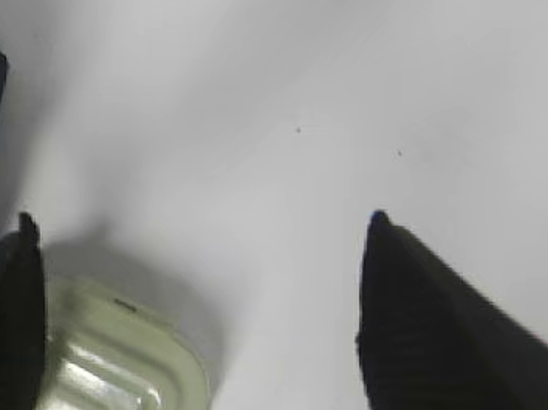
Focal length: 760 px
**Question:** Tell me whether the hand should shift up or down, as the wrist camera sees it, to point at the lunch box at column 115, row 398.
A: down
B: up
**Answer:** A

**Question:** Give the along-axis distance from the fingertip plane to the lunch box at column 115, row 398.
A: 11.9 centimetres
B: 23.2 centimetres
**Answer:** A

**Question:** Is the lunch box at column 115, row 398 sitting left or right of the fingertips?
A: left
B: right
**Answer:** A

